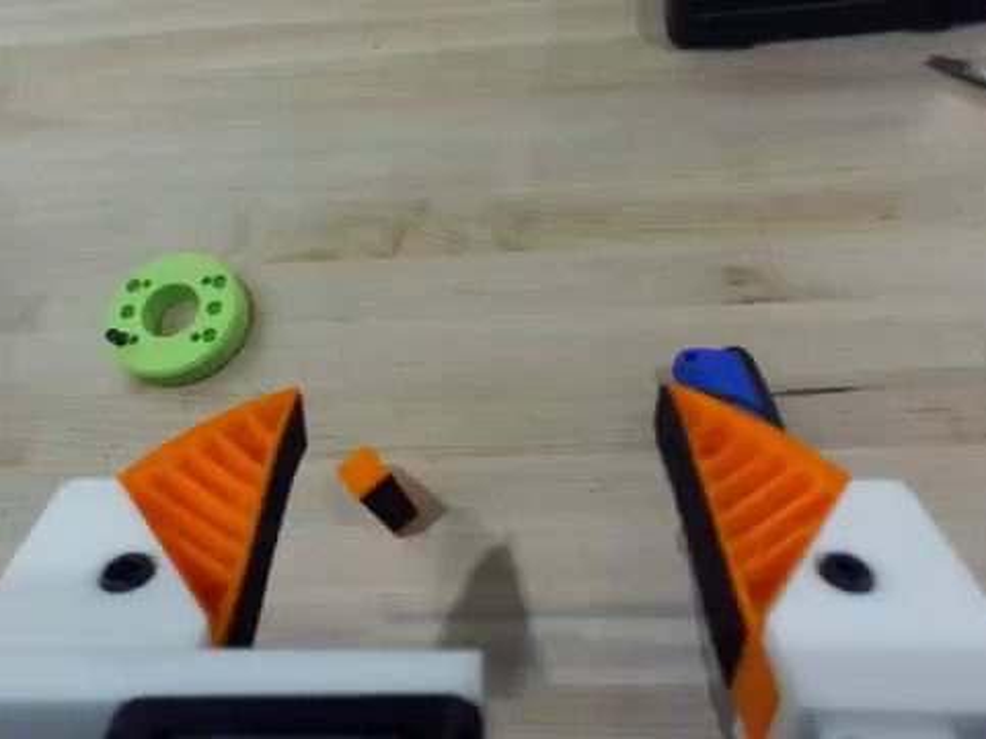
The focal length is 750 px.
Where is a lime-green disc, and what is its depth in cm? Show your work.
Position in the image: (167, 356)
Edge pixels: (105, 319), (251, 319)
Size in the image = 251 - 105 = 146 px
Real size ≈ 9.3 cm
Depth = focal length × real size / size in the image = 750 × 9.3 / 146 = 47.8 cm
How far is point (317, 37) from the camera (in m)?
0.586
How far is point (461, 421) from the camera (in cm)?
44.1
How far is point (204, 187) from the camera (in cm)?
53.6
